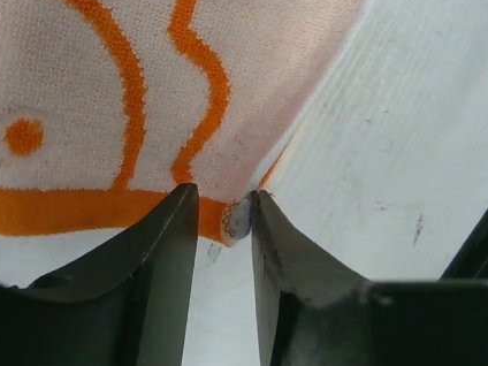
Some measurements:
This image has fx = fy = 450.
> Quick one: is the towel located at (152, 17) leftward of the tool tip?
Yes.
> What forward advance puts the fingertips level with the towel? A rough figure will do.
About 35 mm.
